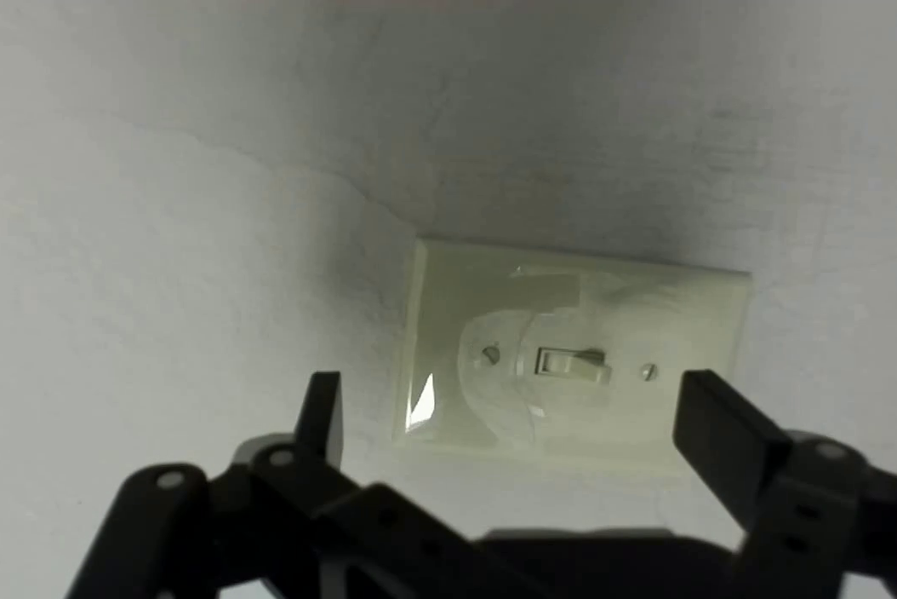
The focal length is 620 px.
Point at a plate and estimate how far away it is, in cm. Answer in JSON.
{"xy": [477, 417], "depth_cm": 23.8}
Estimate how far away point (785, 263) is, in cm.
23.0
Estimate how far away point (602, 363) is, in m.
0.234
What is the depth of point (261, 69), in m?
0.214
